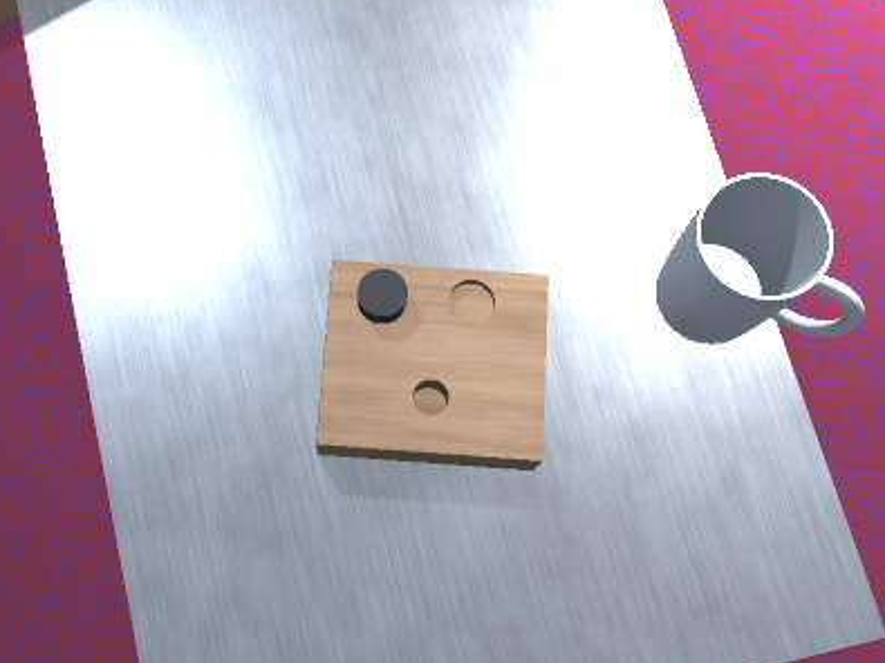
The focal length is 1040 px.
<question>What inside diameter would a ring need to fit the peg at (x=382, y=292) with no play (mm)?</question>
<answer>31 millimetres</answer>
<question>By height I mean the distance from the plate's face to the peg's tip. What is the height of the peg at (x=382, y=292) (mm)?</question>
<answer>16 millimetres</answer>
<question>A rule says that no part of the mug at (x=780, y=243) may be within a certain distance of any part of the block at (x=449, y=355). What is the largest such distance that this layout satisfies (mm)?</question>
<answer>73 millimetres</answer>
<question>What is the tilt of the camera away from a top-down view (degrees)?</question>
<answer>18 deg</answer>
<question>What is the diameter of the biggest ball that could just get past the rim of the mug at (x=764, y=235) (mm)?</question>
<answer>73 millimetres</answer>
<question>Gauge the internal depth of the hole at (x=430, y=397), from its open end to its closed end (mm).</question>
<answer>21 millimetres</answer>
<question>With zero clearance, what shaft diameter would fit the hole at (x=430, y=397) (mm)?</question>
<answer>23 millimetres</answer>
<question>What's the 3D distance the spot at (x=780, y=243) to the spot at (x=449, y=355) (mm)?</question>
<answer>217 millimetres</answer>
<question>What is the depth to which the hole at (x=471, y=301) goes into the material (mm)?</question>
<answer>7 millimetres</answer>
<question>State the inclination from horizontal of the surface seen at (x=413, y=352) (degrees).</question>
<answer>0 deg</answer>
